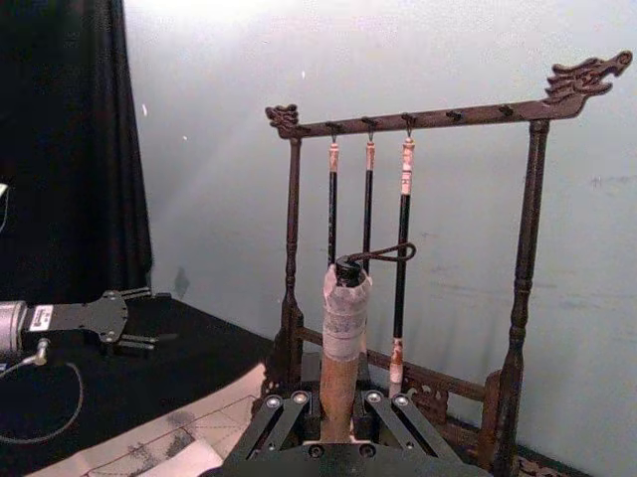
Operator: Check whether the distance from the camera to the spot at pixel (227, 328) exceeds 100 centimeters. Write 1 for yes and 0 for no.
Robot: 0
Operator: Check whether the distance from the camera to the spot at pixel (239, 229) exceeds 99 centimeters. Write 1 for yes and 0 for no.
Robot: 0
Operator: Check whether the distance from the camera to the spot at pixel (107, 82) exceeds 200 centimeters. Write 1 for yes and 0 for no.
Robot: 0
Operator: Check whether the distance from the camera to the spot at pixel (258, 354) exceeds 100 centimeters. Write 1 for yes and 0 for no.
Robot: 0
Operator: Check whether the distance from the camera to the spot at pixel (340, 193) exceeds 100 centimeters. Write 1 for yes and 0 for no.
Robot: 0
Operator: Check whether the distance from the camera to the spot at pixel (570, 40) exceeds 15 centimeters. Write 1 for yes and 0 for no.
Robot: 1
